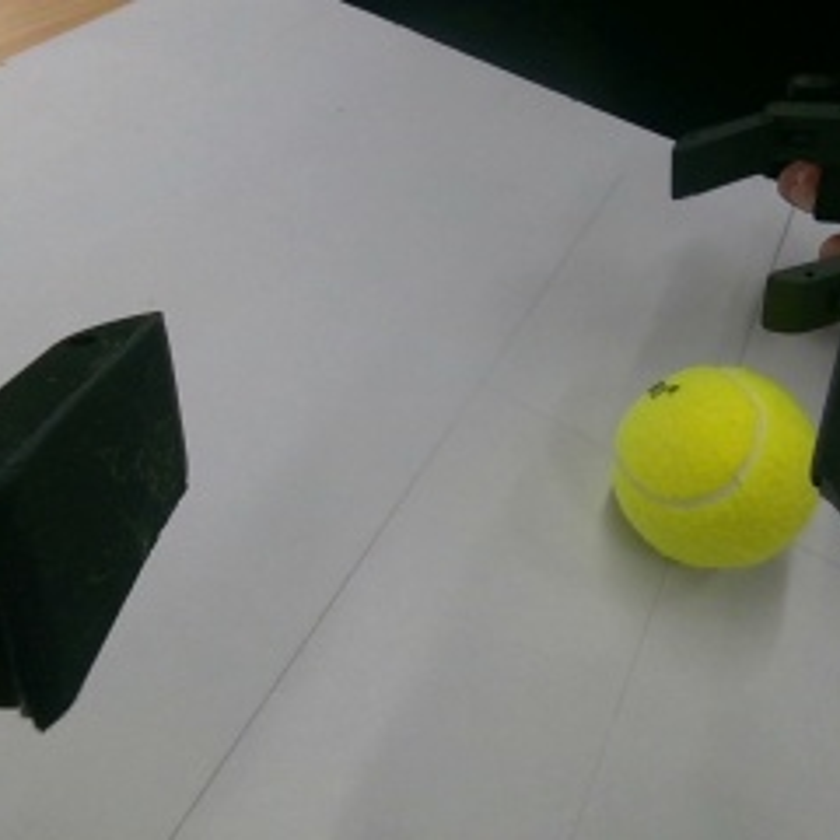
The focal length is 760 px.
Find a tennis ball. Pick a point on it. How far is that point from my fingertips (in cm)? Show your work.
Where the fingertips would meet: at (484, 387), depth ≈ 10.8 cm
Tennis ball: at (715, 435), depth ≈ 22.8 cm
Ahead = object depth - fingertip depth = 22.8 - 10.8 = 12.0 cm
Right of the fingertips ≈ 7.5 cm
Down from the fingertips ≈ 0.9 cm
Straight-line distance = sqrt(ahead^2 + right^2 + down^2) = sqrt(12.0^2 + 7.5^2 + 0.9^2) = 14.2 cm
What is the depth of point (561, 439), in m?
0.30
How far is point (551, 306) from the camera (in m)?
0.34
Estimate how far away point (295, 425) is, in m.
0.28
